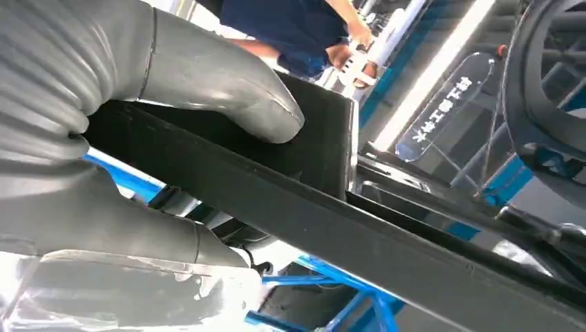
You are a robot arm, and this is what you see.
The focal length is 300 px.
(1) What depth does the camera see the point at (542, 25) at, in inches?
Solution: about 9.3 inches
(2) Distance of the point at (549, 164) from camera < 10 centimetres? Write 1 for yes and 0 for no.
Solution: 0
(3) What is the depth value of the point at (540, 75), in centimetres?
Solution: about 26.4 centimetres
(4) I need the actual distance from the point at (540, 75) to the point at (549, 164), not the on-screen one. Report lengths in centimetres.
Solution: about 8.7 centimetres
